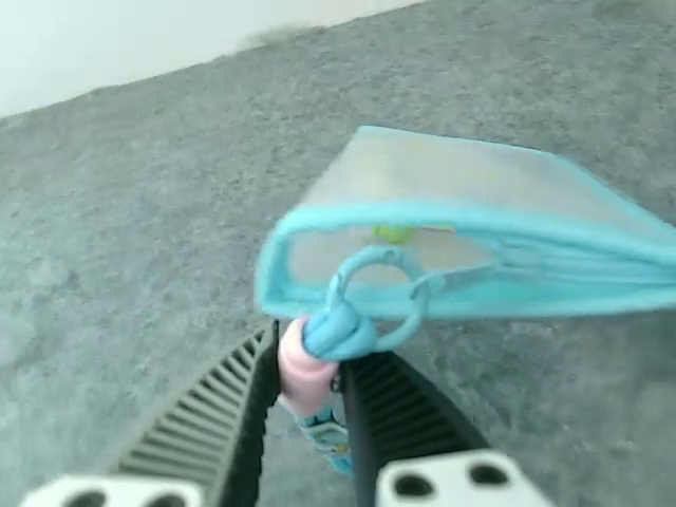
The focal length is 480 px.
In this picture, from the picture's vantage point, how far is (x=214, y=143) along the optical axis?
355mm

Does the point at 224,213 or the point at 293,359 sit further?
the point at 224,213

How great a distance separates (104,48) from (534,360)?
1.308 ft

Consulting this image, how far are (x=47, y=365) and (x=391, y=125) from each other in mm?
260

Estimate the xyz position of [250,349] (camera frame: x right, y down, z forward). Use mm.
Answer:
(-21, 22, 114)

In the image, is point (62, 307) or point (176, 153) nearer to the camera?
point (62, 307)

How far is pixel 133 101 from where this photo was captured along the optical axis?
40.1cm

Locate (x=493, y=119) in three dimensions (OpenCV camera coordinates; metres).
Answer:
(0.107, -0.092, 0.325)

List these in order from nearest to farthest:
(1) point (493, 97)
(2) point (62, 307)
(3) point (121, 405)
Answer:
(3) point (121, 405)
(2) point (62, 307)
(1) point (493, 97)

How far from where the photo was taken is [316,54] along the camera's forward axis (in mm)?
403

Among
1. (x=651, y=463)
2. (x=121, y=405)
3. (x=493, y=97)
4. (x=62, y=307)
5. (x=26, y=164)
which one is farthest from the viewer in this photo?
(x=26, y=164)

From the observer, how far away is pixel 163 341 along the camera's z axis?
0.260m

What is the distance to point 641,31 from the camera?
358mm

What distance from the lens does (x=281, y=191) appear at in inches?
12.34

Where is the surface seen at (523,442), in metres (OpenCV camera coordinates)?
(0.080, 0.080, 0.205)

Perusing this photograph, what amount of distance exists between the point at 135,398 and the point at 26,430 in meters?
0.057

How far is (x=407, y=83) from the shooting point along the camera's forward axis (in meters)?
0.362

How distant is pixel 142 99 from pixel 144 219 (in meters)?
0.140

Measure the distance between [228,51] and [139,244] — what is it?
21.0cm

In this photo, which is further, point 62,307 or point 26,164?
point 26,164

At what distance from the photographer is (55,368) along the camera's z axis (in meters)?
0.259

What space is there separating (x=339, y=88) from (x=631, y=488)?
310 mm

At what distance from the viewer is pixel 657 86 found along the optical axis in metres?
0.320
